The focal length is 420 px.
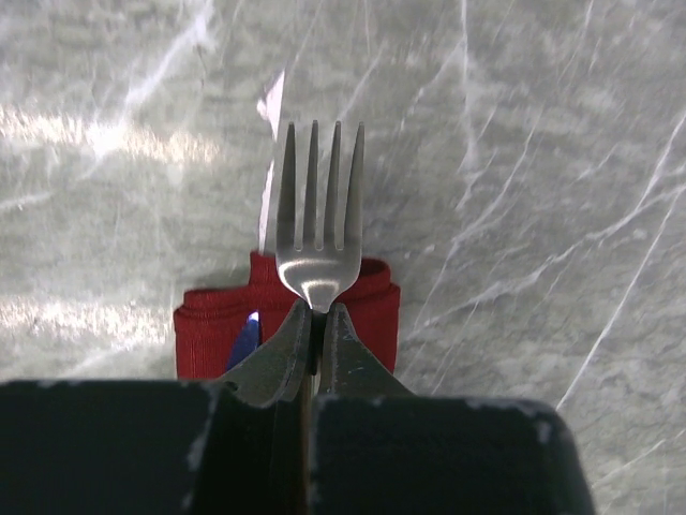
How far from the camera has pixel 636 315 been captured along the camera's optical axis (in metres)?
0.235

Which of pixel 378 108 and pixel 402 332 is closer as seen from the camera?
pixel 378 108

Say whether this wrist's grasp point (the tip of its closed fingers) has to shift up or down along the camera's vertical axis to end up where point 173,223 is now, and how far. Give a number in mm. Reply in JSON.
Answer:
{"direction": "up", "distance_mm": 33}

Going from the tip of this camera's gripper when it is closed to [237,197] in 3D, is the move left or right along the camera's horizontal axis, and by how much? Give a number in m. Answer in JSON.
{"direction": "left", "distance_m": 0.038}

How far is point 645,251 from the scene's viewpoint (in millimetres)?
228

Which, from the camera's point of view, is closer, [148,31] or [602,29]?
[148,31]

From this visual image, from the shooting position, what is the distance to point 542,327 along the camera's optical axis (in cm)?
22.3

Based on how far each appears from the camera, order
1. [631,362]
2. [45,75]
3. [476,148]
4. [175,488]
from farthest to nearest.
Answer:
[631,362]
[476,148]
[45,75]
[175,488]

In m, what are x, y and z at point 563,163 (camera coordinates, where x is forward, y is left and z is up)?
(0.208, -0.111, 0.048)

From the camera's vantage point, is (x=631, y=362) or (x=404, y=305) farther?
(x=631, y=362)

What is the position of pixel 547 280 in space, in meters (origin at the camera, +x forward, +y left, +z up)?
(0.218, -0.107, -0.011)

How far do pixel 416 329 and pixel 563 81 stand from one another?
140 mm

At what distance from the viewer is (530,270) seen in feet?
0.705

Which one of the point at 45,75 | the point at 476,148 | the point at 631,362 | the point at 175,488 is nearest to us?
the point at 175,488

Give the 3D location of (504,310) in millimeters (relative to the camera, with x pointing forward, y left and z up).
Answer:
(216, -84, -26)

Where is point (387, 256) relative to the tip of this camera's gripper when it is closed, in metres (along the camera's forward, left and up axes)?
(0.048, -0.027, 0.019)

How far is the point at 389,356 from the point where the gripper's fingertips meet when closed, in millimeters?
55

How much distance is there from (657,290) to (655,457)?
10.9 centimetres

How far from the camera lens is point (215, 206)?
17.7 cm

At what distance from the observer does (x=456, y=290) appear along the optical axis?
0.208 metres

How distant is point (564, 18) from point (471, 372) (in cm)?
17.7

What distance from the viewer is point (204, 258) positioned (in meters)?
0.180

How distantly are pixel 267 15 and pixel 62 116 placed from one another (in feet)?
0.293

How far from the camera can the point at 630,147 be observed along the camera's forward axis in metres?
0.214

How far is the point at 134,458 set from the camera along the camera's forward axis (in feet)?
0.099

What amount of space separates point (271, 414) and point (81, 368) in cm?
16.8

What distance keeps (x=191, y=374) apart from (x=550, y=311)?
0.594ft
